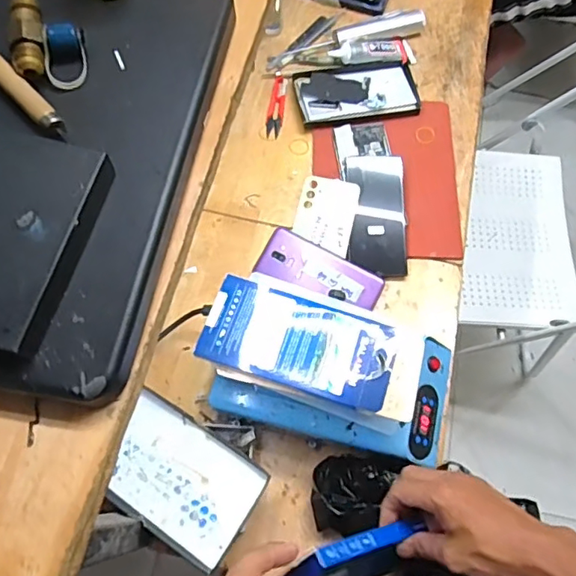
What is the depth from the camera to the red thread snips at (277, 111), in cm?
81.4
